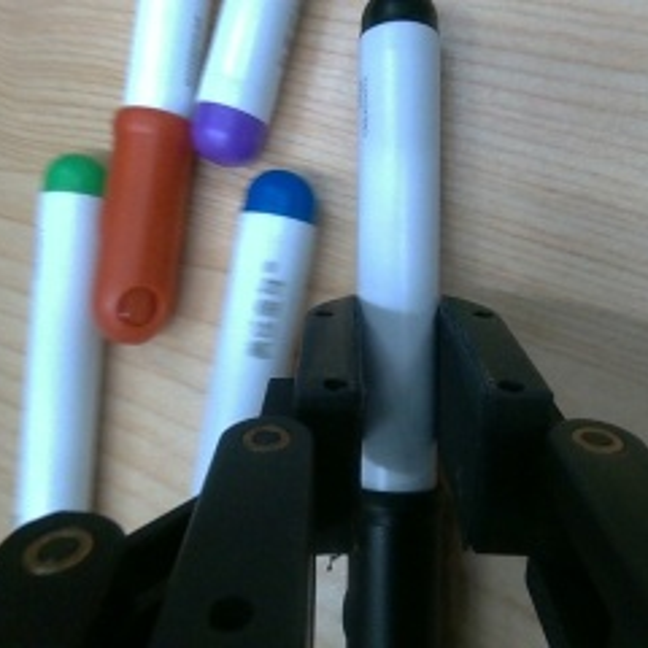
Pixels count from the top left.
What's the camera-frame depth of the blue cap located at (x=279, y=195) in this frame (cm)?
The depth is 11.1 cm.
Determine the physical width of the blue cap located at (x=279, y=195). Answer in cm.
About 1.3 cm, judging by the image.
